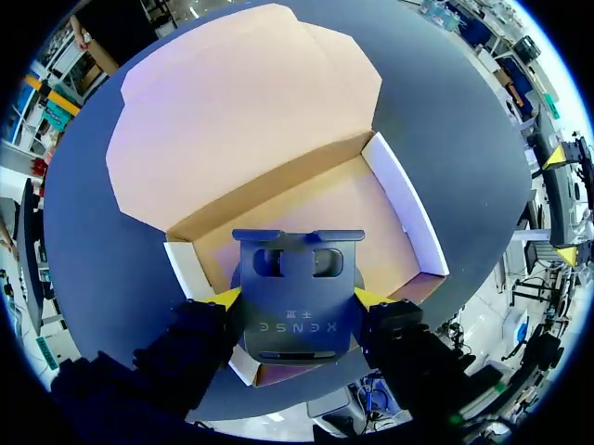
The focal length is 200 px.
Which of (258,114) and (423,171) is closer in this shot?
(258,114)

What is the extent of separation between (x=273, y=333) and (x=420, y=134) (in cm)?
24.0

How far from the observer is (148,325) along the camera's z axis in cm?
15.4

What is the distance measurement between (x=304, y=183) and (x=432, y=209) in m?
0.140

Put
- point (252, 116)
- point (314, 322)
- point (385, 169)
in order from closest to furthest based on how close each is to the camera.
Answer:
1. point (314, 322)
2. point (252, 116)
3. point (385, 169)

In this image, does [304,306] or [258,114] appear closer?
[304,306]

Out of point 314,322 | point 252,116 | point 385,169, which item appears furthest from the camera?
point 385,169

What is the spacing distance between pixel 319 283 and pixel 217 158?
0.103 meters

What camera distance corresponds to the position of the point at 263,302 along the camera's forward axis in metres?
0.087

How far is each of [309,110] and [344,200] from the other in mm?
83

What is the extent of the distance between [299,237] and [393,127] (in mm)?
177

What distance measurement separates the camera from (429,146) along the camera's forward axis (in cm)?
18.1

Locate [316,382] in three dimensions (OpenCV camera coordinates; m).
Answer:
(0.019, 0.180, 0.156)

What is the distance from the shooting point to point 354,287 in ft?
0.286

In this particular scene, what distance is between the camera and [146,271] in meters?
0.161

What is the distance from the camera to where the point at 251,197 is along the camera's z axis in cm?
15.2

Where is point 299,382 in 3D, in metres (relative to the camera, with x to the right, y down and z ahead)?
(0.001, 0.178, 0.156)

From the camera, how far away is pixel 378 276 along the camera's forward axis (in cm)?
16.5

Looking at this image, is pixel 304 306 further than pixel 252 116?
No

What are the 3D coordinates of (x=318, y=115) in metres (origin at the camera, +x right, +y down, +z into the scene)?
(0.015, -0.074, 0.129)

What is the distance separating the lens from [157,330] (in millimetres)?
155

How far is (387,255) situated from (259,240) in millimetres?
132

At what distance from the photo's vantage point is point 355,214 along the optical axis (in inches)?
6.69
